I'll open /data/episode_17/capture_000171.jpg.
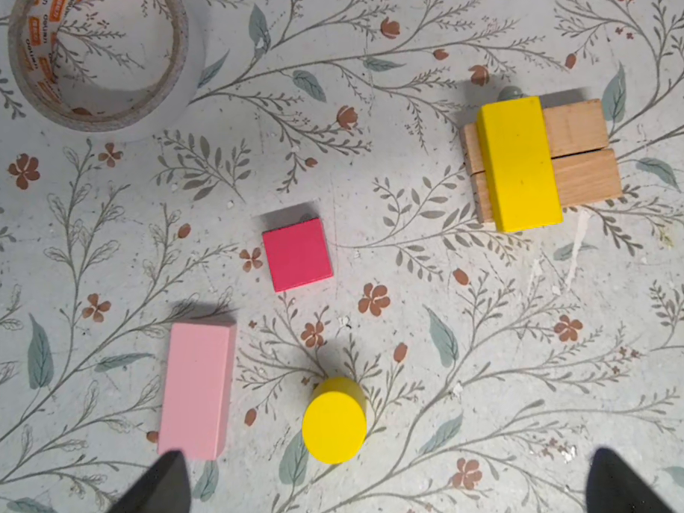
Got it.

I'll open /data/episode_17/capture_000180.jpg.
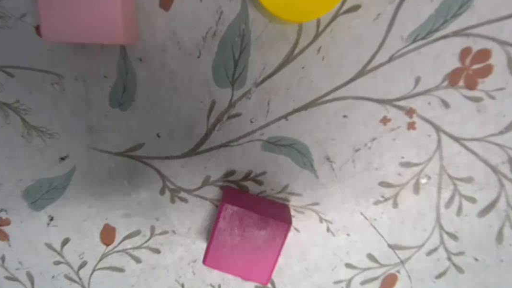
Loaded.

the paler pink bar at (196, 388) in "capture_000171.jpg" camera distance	247 mm
